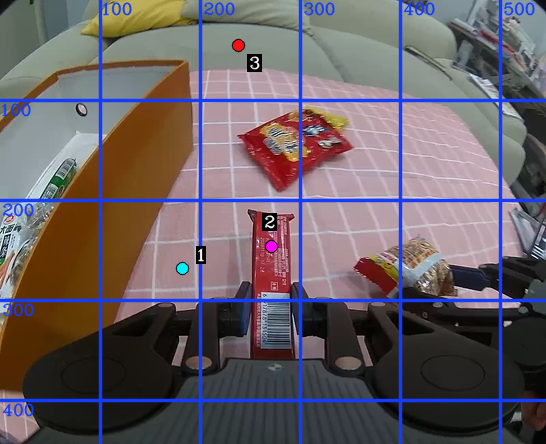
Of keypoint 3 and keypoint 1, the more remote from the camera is keypoint 3.
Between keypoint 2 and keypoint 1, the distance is 0.098 meters.
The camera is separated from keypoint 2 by 0.161 meters.
